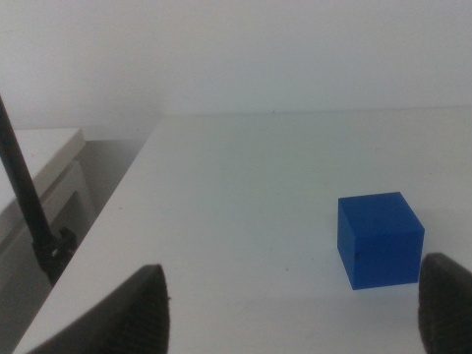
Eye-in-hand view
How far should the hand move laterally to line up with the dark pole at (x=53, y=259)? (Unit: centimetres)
left by 25
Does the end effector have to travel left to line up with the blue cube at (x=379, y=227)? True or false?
false
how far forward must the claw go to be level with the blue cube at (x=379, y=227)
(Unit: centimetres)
18
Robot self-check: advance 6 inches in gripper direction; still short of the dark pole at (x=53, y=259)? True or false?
true
